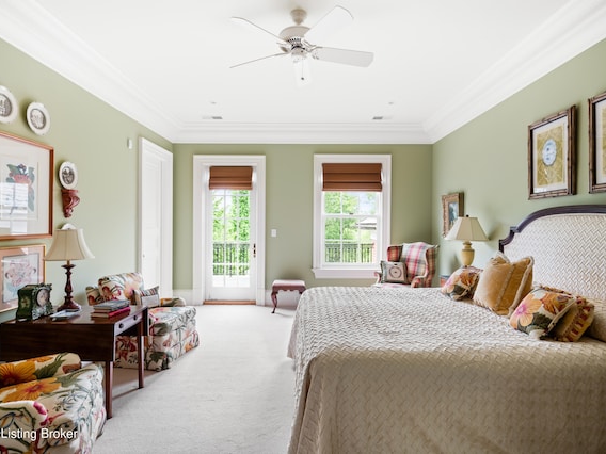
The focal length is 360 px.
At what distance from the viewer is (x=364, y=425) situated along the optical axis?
170cm

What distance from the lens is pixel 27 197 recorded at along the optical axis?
267 cm

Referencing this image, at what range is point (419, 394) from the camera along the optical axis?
172 cm

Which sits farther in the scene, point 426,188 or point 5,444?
point 426,188

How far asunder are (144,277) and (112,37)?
9.95 feet

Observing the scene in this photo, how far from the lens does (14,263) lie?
8.31ft

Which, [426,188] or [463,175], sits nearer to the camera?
[463,175]

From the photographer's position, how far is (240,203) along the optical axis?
5.92 m

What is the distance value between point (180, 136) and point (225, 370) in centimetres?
382

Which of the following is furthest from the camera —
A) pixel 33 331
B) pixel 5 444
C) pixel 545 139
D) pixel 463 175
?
pixel 463 175

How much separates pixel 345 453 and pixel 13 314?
2484 millimetres

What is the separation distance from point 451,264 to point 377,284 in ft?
3.42

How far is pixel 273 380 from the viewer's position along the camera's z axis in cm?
305

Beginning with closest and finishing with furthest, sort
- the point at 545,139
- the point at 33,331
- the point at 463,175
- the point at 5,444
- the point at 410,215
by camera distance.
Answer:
1. the point at 5,444
2. the point at 33,331
3. the point at 545,139
4. the point at 463,175
5. the point at 410,215

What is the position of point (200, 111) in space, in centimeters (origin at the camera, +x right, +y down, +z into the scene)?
(-140, -157, 490)

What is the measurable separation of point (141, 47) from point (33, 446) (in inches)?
116

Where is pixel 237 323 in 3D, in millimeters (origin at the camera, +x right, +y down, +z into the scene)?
(-865, 1275, 4774)

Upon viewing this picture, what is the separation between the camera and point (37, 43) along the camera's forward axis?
8.91 feet

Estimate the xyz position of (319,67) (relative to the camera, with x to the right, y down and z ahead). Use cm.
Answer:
(16, -155, 354)

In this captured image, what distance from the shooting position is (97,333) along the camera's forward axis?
94.3 inches

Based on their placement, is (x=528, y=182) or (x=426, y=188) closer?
(x=528, y=182)

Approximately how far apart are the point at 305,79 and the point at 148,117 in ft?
8.13

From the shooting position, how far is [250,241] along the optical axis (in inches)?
231
